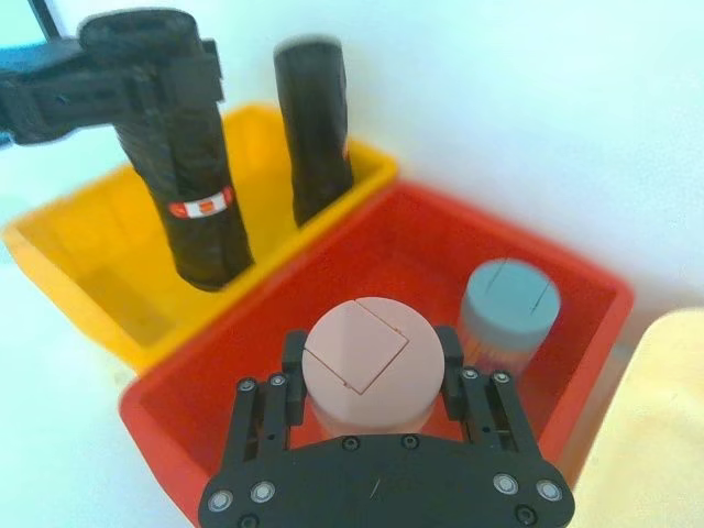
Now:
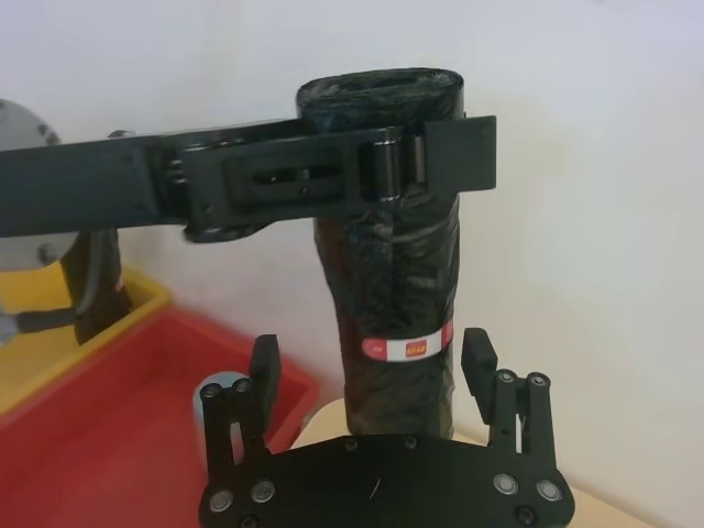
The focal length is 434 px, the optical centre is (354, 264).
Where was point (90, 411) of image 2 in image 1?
[321, 300]
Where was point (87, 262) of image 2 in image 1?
[313, 113]
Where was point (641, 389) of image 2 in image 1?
out of view
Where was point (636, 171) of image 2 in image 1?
out of view
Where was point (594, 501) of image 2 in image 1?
out of view
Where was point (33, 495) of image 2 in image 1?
hidden
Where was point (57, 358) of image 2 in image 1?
[275, 239]
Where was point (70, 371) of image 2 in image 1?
[302, 250]
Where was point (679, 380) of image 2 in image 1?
out of view
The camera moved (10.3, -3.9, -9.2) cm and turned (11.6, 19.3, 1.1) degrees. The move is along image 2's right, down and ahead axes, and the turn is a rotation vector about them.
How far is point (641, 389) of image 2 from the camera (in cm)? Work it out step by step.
Match in image 1: out of view, so can't triangulate
Depth ≈ 29.2 cm
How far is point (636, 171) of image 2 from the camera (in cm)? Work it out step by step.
Match in image 1: out of view, so can't triangulate
Depth ≈ 23.7 cm
